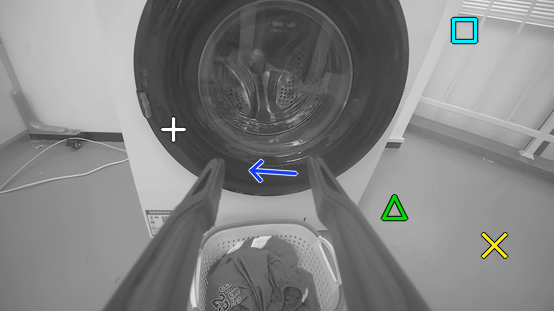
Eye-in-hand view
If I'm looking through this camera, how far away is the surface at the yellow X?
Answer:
I'd say 753 mm.
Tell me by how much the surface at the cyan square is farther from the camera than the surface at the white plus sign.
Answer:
Approximately 984 mm.
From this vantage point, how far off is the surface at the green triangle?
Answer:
Roughly 886 mm from the viewpoint.
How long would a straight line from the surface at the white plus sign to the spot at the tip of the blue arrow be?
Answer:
It comes to 184 mm.
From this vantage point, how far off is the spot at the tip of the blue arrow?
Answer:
Around 489 mm.
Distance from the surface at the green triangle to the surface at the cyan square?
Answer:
It's about 1425 mm.
